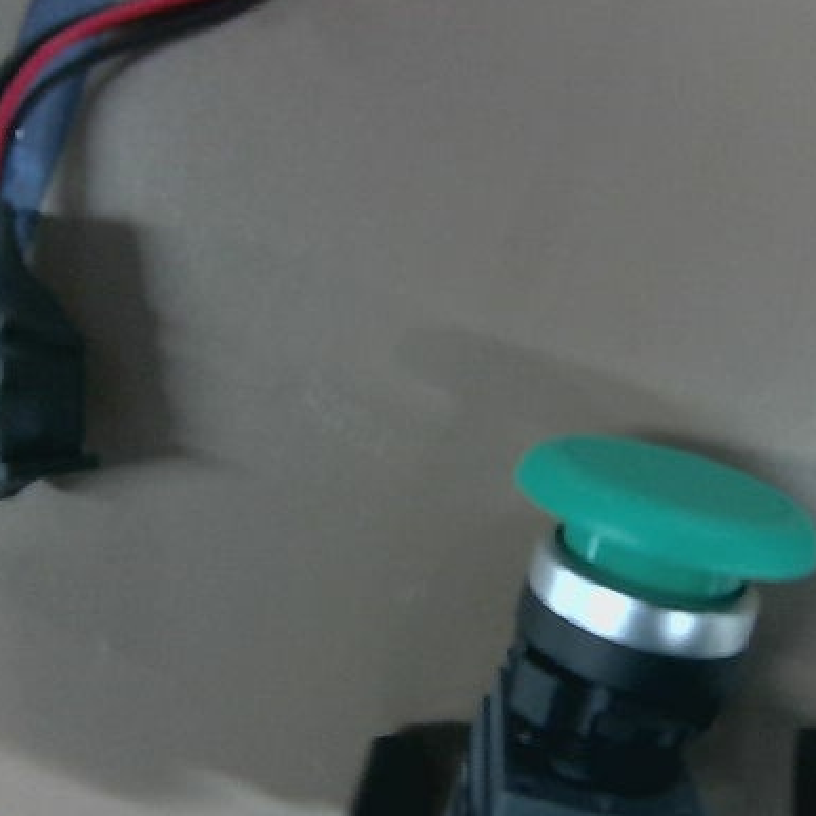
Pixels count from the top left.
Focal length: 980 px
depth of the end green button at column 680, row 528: 11.5 cm
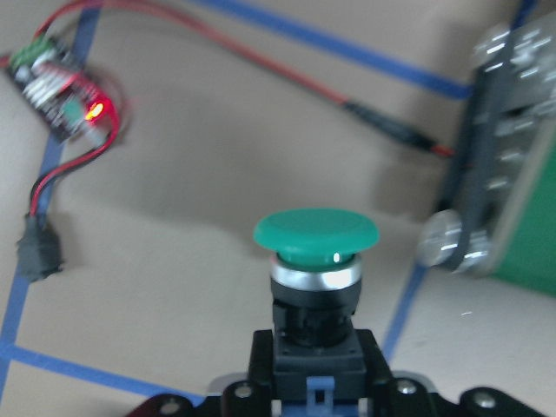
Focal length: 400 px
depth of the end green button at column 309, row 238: 12.4 cm
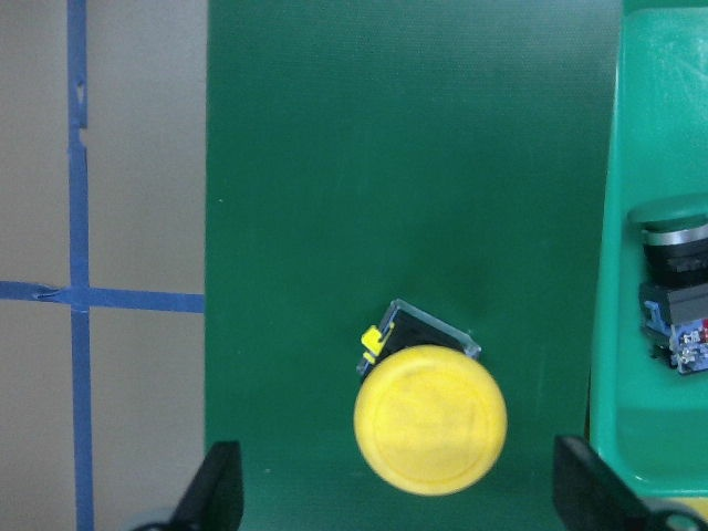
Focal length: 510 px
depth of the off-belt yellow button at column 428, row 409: 14.6 cm
